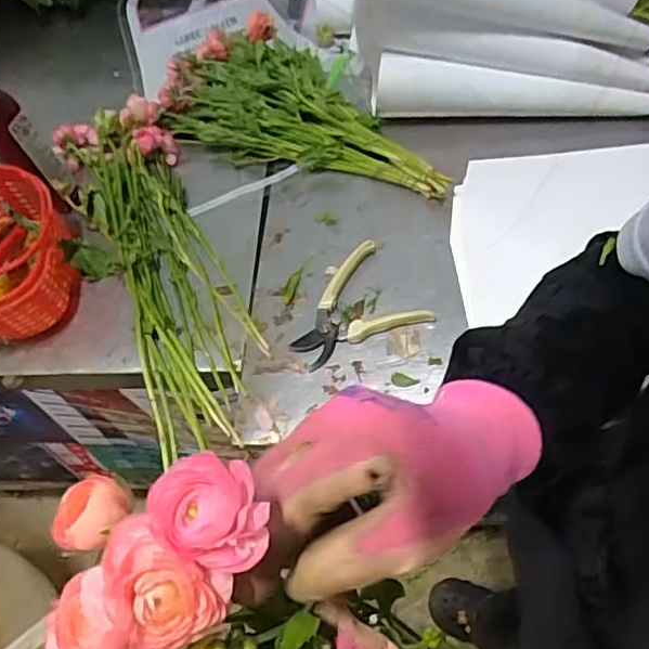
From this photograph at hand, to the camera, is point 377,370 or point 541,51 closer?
point 377,370

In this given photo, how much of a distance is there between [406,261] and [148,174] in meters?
0.387

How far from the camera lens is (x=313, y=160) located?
0.869 meters

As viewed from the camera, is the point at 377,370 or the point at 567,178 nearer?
the point at 377,370

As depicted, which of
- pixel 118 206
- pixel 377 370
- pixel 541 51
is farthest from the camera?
pixel 118 206

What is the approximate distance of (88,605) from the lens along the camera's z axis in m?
0.185

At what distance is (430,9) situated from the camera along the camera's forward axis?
789mm

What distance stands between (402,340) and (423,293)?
0.071 meters

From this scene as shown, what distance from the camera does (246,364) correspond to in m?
0.749

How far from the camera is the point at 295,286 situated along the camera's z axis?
778mm

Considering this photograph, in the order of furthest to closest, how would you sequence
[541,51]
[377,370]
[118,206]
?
1. [118,206]
2. [541,51]
3. [377,370]

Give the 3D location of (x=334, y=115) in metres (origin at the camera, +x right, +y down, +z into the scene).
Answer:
(0.017, -0.290, 0.881)

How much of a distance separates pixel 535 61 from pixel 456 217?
221 mm

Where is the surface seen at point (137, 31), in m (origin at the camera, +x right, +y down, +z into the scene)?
(-0.300, -0.476, 1.086)

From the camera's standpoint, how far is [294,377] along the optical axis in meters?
0.718

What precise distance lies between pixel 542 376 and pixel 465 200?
0.589 metres

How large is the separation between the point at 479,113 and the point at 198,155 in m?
0.407

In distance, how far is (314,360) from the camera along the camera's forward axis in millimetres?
718

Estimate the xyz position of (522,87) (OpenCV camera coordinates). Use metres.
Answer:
(0.268, -0.318, 0.817)

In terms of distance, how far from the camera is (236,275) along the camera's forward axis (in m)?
0.810

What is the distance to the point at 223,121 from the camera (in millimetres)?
926

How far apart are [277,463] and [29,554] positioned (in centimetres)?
161.0

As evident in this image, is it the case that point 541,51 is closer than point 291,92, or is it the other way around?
point 541,51
